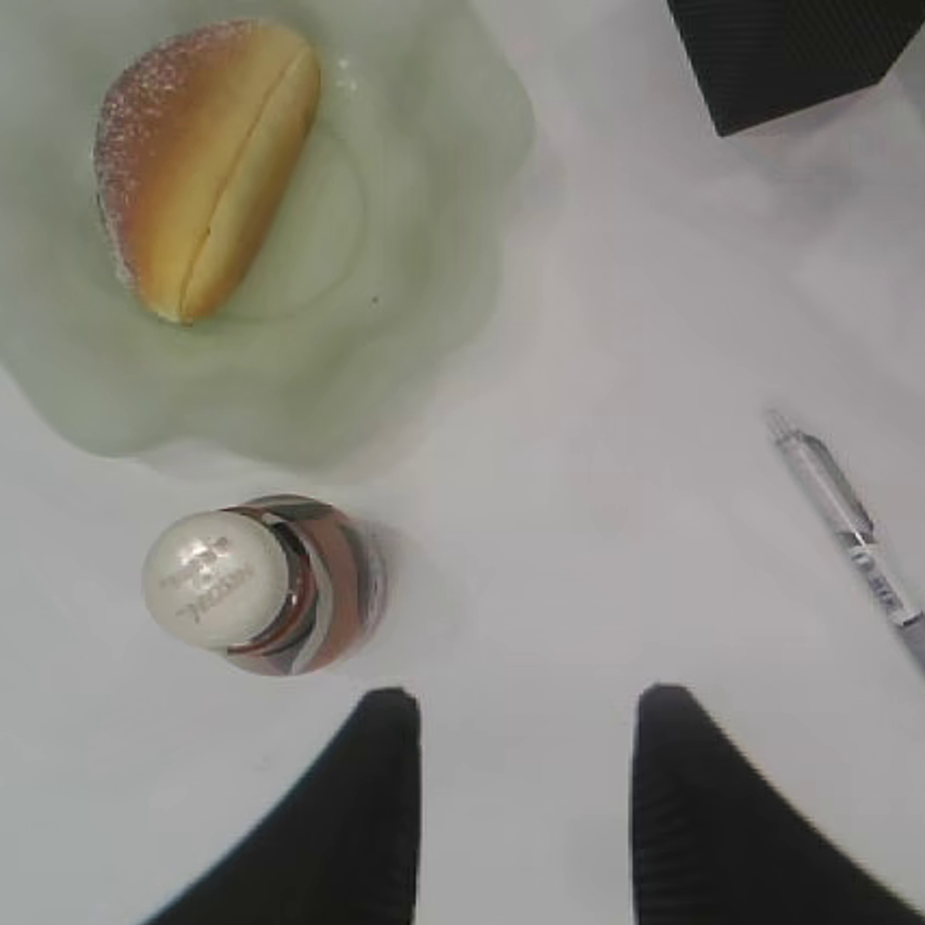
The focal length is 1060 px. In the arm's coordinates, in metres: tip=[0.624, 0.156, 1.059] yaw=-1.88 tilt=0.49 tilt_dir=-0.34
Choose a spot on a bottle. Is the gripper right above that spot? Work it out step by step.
Bottle: pixel (271, 583)
Going straight down, the gripper lands at: (502, 656)
Gap right in the picture ~ -0.056 m
Gap up in the picture ~ 0.024 m
Picture right, in the arm's axes = (cos(yaw), sin(yaw)) = (cos(-1.88), sin(-1.88)) = (-0.304, -0.953)
Picture up, in the arm's axes = (-sin(yaw), cos(yaw)) = (0.953, -0.304)
Move = gap right * picture right + gap up * picture up = -0.056 * (-0.304, -0.953) + 0.024 * (0.953, -0.304) = (0.040, 0.046) m
Goal = tip + move = (0.624, 0.156) + (0.040, 0.046) = (0.664, 0.202) m
Distance to move = sqrt(0.040**2 + 0.046**2) = 0.061 m
Lined up (within 0.02 m)? 0.061 >= 0.02, so no
